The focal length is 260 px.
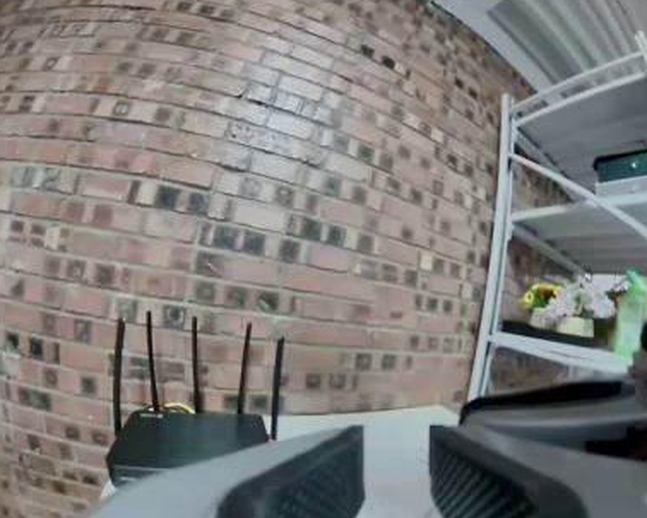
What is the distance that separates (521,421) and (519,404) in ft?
0.052

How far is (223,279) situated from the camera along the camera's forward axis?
1.801ft

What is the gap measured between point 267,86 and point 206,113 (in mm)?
161

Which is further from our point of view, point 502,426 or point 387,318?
point 387,318

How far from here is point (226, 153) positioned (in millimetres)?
571

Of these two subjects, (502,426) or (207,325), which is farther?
(207,325)

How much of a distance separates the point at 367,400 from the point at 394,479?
28.0 centimetres

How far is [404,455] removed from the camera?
40.1 cm

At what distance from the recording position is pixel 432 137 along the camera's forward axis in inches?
28.77

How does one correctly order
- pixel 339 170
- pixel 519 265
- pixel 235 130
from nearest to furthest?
pixel 235 130 < pixel 339 170 < pixel 519 265

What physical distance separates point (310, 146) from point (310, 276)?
31.4 centimetres

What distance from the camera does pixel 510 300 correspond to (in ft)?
2.588

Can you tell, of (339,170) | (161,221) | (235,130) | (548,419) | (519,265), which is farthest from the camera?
(519,265)

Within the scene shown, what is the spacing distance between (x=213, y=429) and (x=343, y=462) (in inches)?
16.44

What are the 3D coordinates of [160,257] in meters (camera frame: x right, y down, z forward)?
(-0.339, -0.012, 0.516)

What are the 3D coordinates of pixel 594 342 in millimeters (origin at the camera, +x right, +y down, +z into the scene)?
(674, 190, 400)

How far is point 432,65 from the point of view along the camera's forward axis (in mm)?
760

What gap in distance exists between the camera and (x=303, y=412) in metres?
0.564

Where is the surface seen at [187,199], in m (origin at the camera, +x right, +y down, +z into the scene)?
(-0.289, -0.130, 0.541)

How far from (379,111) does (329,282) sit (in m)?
0.498

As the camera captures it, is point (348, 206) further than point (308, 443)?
Yes

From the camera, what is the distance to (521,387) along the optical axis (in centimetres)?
79.2

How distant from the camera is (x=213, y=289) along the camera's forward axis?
542 mm
